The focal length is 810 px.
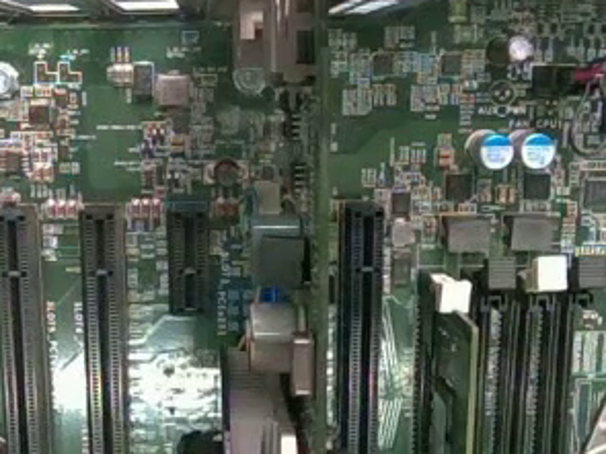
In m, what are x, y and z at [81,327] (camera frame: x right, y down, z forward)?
(-0.054, 0.025, 0.194)

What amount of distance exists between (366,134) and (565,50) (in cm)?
5.0

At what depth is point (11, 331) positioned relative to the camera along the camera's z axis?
0.19 metres

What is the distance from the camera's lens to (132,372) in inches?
7.77

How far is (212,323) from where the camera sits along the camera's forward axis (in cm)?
19.8

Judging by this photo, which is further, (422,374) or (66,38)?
(422,374)

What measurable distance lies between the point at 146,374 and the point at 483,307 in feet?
0.27

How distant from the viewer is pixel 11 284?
18.9 cm

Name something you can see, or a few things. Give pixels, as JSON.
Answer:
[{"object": "gpu", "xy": [257, 319]}]

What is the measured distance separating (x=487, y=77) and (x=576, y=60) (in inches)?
0.81

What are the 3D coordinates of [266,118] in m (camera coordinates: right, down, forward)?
(-0.009, -0.026, 0.190)

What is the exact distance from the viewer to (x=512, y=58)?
0.19 metres

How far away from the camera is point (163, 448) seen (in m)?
0.20

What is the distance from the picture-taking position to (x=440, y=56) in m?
0.19

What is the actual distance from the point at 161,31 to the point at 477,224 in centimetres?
8.7

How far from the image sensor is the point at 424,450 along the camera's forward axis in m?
0.21
